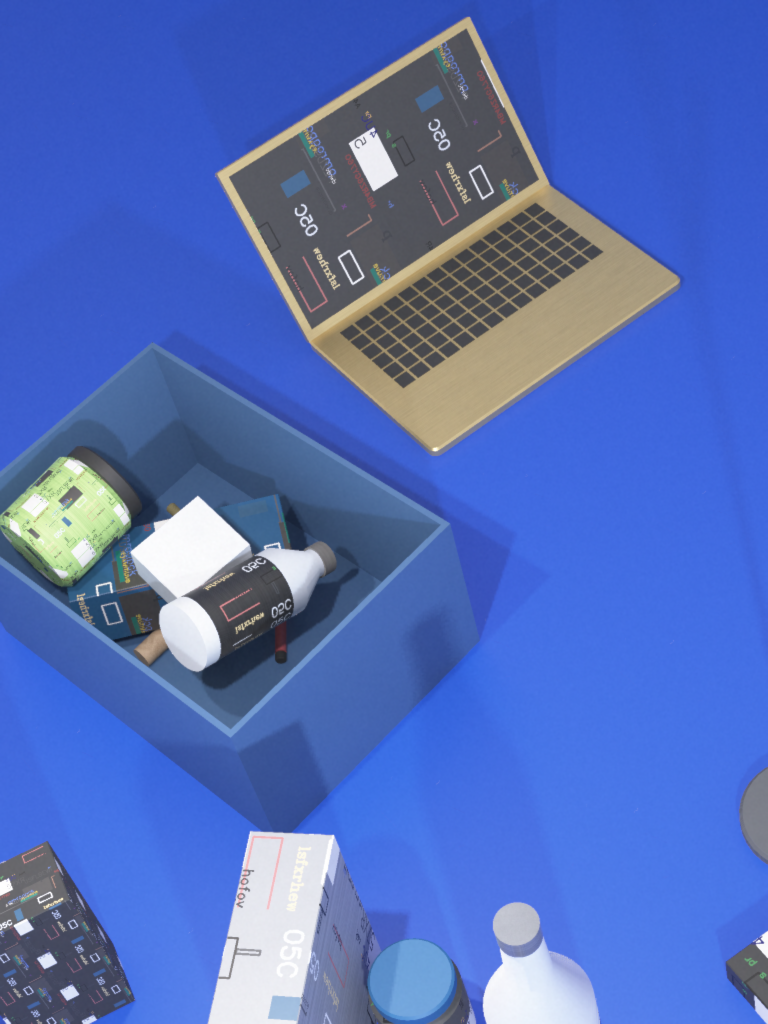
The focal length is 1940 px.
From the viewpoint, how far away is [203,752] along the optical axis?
161.3 centimetres

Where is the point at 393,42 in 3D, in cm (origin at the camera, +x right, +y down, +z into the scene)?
(1.1, -56.1, 231.4)

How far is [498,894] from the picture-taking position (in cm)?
157.7

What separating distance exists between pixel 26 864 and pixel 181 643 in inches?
9.77

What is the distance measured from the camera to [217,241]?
2146 mm

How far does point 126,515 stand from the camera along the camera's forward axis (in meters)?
1.717

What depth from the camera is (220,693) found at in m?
1.752

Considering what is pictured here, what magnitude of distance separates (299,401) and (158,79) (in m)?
0.595

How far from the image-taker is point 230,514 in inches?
69.77

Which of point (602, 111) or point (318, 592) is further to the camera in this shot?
point (602, 111)

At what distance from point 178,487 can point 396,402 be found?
232mm

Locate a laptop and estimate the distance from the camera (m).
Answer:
(435, 244), 2.043 m

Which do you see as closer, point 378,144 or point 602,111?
point 378,144

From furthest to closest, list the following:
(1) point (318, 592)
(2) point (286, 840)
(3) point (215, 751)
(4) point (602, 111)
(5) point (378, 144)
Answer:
(4) point (602, 111)
(5) point (378, 144)
(1) point (318, 592)
(3) point (215, 751)
(2) point (286, 840)

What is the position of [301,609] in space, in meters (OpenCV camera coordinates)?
(-0.072, 0.085, 1.682)

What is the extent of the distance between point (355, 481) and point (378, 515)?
39mm

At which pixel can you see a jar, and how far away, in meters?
[417, 986], 1.432 meters

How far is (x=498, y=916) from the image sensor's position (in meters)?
1.230

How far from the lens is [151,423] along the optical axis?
185.8 cm
